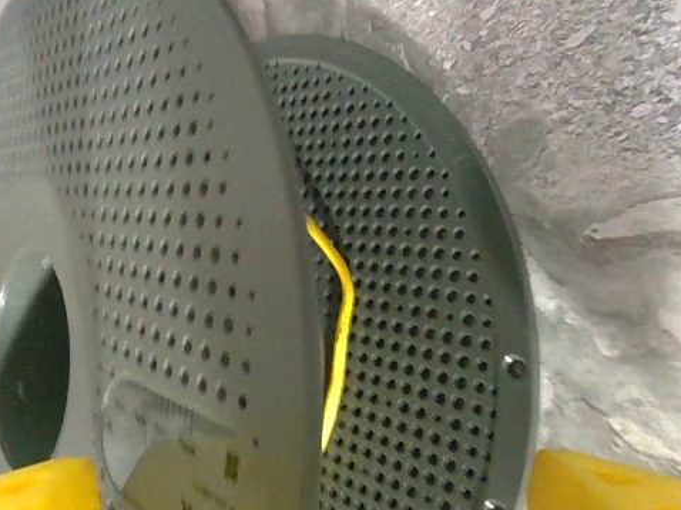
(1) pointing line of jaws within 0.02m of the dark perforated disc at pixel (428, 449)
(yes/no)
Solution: No
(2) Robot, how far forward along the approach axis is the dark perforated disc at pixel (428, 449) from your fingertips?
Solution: 1.1in
